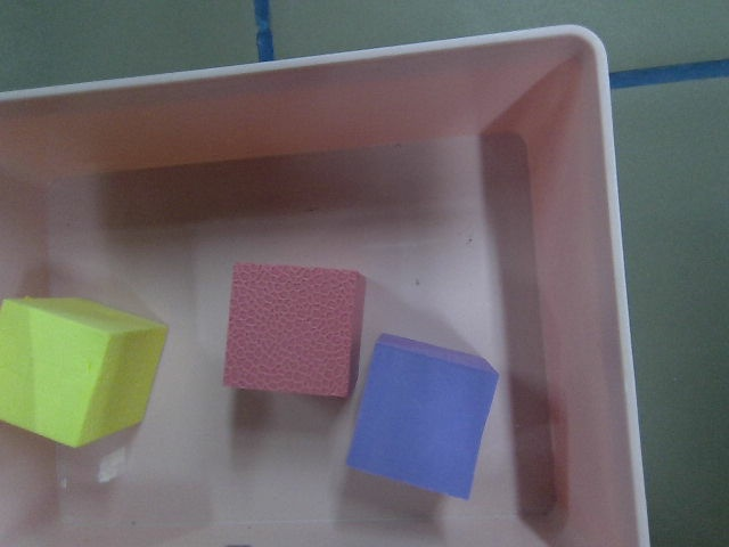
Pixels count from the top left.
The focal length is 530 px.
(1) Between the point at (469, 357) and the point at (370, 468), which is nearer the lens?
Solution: the point at (370, 468)
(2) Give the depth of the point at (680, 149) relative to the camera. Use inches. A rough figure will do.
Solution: 12 inches
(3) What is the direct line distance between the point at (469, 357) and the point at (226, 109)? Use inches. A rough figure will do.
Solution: 7 inches
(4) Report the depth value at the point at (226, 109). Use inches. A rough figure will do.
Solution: 10 inches
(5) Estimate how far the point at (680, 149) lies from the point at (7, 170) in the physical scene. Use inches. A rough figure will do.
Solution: 16 inches
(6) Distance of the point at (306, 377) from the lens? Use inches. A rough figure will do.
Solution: 10 inches
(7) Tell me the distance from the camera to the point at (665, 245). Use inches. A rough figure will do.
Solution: 12 inches
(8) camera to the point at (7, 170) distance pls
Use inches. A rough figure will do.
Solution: 12 inches
